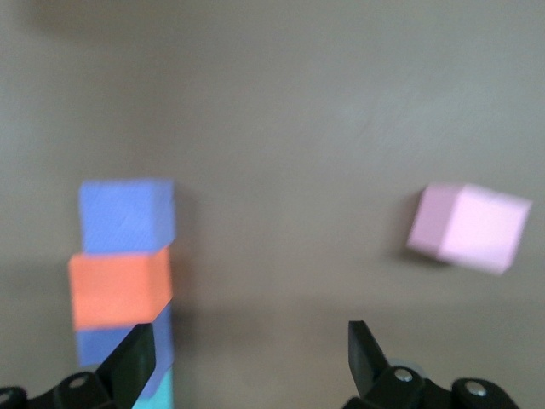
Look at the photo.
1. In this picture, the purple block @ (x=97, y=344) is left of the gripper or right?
left
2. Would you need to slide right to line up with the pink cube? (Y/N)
Y
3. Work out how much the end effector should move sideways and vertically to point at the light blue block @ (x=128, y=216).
103 millimetres left / 40 millimetres up
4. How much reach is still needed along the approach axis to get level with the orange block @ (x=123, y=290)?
98 millimetres
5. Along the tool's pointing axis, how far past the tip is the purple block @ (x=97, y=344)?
94 millimetres
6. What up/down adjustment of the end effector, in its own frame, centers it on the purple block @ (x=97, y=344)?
63 millimetres down
